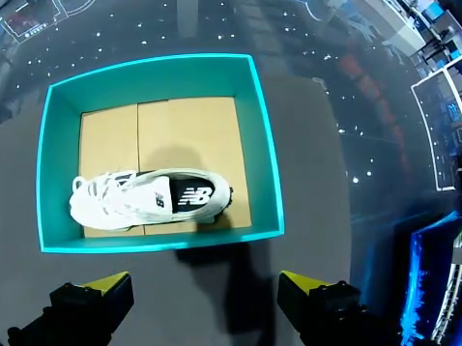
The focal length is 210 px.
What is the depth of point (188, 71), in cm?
30.9
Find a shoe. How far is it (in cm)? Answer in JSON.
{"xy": [120, 201], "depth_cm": 29.9}
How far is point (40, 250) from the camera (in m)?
0.368
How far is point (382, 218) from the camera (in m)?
0.440
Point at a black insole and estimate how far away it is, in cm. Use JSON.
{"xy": [191, 194], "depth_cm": 35.2}
